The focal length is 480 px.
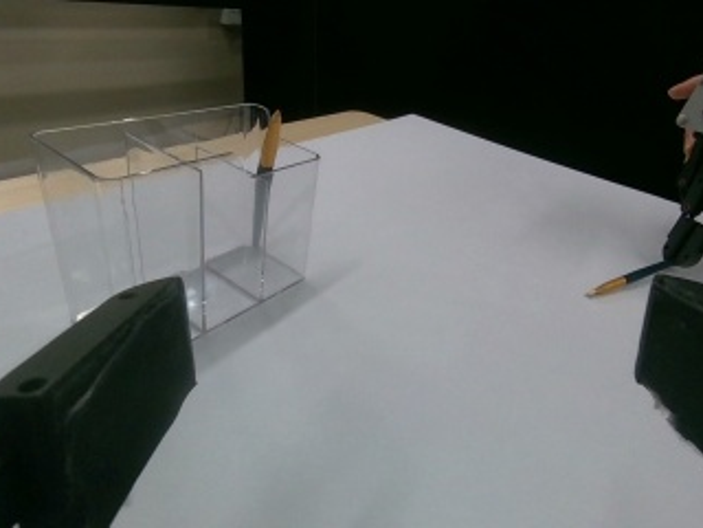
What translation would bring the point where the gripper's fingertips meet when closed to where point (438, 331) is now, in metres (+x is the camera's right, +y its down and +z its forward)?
(0.041, 0.034, 0.182)

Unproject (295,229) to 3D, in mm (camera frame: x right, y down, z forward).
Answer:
(-33, -20, 286)

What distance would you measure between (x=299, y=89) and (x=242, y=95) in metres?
0.501

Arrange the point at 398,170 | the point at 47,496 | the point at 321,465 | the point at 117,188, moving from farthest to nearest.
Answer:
1. the point at 398,170
2. the point at 321,465
3. the point at 117,188
4. the point at 47,496

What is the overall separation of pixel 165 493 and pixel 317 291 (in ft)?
0.501

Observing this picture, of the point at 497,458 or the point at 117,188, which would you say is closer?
the point at 117,188

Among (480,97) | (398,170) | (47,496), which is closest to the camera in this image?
(47,496)

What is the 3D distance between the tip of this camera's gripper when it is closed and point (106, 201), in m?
0.132

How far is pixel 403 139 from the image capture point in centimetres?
61.1

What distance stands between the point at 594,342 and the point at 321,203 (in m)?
0.243

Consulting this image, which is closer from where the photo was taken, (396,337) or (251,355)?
(251,355)

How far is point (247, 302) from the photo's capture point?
279 millimetres

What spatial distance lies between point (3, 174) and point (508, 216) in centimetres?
146.1

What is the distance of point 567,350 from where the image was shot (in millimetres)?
295

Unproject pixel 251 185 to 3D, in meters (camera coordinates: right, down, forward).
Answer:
(-0.050, -0.039, 0.239)

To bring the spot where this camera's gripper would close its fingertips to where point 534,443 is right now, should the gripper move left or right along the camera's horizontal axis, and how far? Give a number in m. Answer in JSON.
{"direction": "right", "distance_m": 0.077}

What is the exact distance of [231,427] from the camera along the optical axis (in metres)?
0.216

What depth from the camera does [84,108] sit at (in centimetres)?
146.7

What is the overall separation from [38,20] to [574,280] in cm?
149.7

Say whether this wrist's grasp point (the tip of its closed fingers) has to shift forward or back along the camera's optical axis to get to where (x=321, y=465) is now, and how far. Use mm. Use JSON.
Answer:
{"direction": "forward", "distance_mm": 93}

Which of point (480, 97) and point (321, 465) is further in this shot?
point (480, 97)

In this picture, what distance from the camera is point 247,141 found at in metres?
0.294

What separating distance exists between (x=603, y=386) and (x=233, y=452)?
0.208 metres

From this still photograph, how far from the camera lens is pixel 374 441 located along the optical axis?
221 millimetres

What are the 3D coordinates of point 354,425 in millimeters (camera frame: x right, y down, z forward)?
(2, 77, 226)

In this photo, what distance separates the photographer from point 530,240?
41.6 centimetres

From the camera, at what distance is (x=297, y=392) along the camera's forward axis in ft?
0.784
